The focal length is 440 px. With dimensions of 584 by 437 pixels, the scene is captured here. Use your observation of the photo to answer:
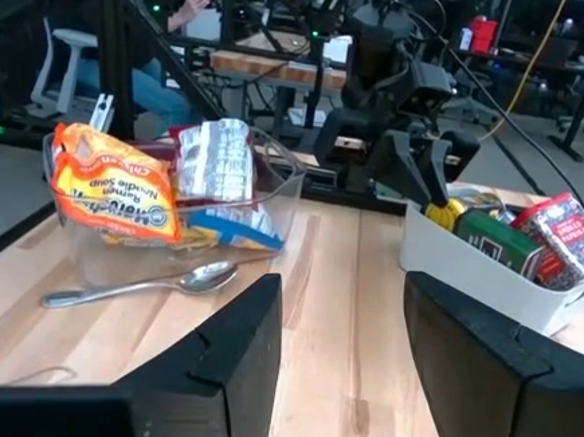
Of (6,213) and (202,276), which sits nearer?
(202,276)

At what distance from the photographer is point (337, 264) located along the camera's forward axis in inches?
20.53

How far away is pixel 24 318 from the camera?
391 millimetres

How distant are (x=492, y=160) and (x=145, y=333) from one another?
374.1 centimetres

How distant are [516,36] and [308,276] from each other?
4260 millimetres

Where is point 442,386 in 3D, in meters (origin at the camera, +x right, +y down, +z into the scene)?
(0.032, 0.035, 0.090)

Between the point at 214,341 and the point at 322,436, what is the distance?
29.6 centimetres

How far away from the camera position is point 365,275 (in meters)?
0.51

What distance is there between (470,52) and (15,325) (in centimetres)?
387.3

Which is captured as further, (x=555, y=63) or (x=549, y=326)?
(x=555, y=63)

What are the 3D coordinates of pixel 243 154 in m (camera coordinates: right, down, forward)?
(-0.054, -0.072, 0.501)

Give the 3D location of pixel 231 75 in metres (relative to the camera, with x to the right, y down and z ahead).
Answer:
(-0.227, -0.542, 1.676)

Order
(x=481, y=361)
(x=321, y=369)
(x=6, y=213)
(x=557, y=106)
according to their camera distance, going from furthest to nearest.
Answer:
(x=557, y=106), (x=6, y=213), (x=321, y=369), (x=481, y=361)

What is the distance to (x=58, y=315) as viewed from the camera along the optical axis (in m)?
0.40

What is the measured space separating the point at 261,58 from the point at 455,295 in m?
1.73

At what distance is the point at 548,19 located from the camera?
150.13 inches

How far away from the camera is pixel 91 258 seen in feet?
1.44

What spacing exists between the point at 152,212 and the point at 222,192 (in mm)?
77

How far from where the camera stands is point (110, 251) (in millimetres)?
449

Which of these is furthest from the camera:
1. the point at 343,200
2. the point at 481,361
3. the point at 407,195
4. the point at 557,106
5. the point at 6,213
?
the point at 557,106

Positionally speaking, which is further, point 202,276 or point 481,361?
point 202,276

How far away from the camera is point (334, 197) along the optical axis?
662 millimetres

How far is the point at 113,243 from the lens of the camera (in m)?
0.45
